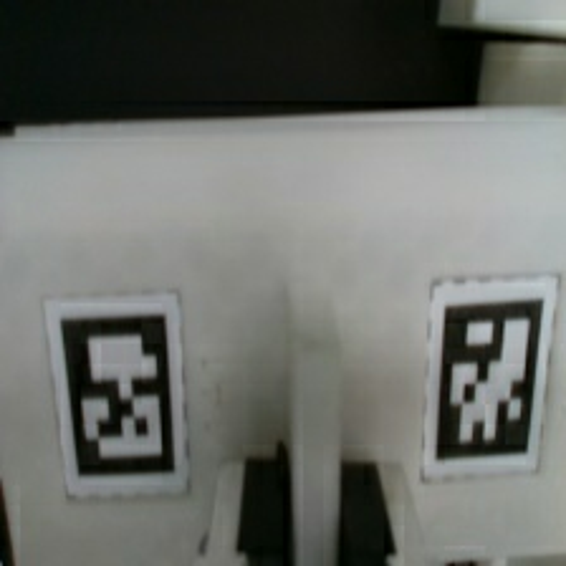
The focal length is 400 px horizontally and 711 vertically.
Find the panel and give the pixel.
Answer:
(279, 228)

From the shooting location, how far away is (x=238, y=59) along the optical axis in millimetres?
131

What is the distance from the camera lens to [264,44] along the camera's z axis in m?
0.130

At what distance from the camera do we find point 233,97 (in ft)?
0.438

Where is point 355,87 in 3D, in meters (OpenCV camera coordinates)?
(0.022, -0.036, 0.132)

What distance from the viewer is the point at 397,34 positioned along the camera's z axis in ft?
0.421

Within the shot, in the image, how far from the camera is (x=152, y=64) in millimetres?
132

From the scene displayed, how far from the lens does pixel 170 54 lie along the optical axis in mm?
131

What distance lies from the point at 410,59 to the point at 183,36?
0.074 meters

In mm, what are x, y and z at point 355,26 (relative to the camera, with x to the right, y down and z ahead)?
(22, -46, 128)

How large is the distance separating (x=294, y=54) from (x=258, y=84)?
1.3 cm

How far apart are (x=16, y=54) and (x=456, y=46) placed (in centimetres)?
14.4

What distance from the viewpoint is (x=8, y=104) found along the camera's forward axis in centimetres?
13.6

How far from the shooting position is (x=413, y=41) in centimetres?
12.8
